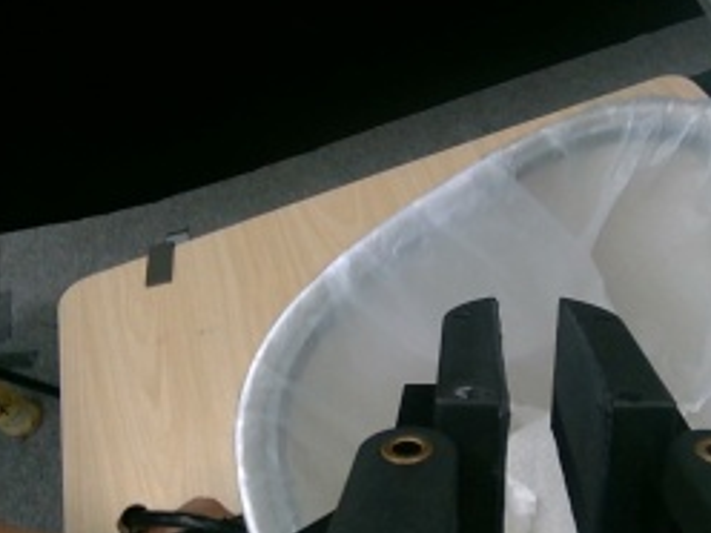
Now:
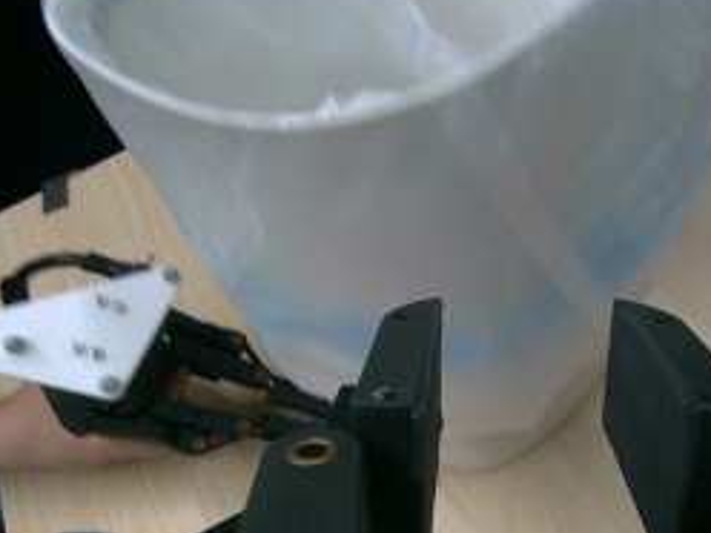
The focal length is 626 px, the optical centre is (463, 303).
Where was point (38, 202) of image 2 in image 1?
[143, 268]
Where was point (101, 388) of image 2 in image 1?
out of view
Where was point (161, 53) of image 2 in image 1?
[338, 411]
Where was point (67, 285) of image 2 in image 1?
[160, 384]
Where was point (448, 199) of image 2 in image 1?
out of view
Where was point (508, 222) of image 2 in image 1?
out of view
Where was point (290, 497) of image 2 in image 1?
on the gripper
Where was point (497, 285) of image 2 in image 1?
out of view
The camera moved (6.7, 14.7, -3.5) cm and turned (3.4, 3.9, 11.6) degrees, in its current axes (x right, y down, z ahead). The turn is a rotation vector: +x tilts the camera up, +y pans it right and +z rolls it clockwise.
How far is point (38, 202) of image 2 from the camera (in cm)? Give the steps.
Match in image 1: (143, 268)
Lens distortion: small
Without the rotation = (143, 268) rotated by (-3.4, -3.9, -11.6) degrees = (90, 376)
Shift in y = 376 - 202 = 174 px
Pixels from centre = 376 - 303 = 73 px
Depth = (focal length × move down - pixels from centre × move ahead) / shift = (626 × 14.7 - 73 × (-3.5)) / 174 = (9202.2 - (-255.5)) / 174 = 9457.7 / 174 = 54.4 cm
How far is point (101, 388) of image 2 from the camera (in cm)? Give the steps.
Match in image 1: out of view, so can't triangulate
Depth by eye ≈ 24.2 cm
